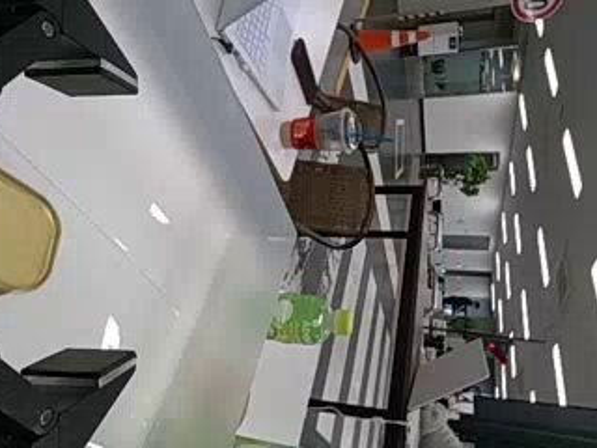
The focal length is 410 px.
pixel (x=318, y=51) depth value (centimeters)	115.0
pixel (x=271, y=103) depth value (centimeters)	88.0
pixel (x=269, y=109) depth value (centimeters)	88.2
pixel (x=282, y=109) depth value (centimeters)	93.9
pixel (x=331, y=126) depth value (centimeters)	87.7
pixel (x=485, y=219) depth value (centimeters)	853.8
